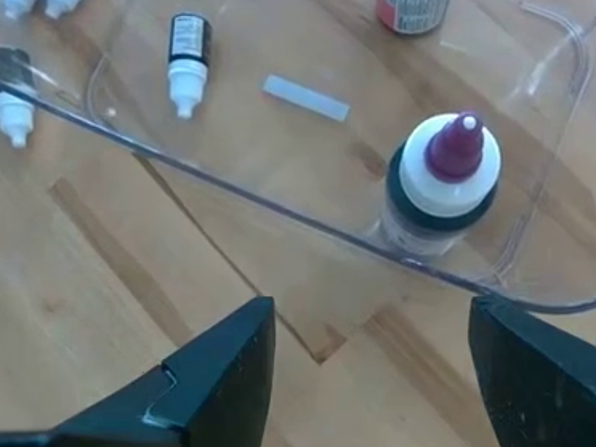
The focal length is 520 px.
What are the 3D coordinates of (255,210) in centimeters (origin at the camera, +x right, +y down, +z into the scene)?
(-2.0, -0.6, 25.6)

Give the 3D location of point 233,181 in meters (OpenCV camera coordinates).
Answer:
(-0.031, -0.020, 0.260)

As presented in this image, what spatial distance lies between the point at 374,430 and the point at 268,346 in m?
0.151

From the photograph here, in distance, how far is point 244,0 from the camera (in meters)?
0.278

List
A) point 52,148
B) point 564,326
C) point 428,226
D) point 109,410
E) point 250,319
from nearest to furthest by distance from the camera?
point 109,410 < point 250,319 < point 428,226 < point 564,326 < point 52,148

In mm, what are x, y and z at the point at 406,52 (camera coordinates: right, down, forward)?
(54, -85, 260)

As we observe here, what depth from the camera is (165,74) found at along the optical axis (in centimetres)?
27.6

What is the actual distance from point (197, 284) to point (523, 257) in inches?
5.99

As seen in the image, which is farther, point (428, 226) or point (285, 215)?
point (285, 215)

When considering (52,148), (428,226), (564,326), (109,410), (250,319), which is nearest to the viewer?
(109,410)

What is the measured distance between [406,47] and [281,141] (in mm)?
78

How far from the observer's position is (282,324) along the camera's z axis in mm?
243

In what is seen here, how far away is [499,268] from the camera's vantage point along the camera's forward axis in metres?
0.233

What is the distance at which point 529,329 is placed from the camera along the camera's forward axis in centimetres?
8.4

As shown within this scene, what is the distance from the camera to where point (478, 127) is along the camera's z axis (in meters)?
0.119

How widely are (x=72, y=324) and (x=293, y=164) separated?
13.1 centimetres

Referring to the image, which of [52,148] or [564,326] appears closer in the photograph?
[564,326]

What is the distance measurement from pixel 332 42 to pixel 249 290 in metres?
0.131

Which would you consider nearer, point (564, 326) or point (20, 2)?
point (564, 326)

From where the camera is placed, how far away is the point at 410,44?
260mm

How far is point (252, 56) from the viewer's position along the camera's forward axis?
0.271 metres

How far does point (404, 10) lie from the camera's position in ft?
0.788
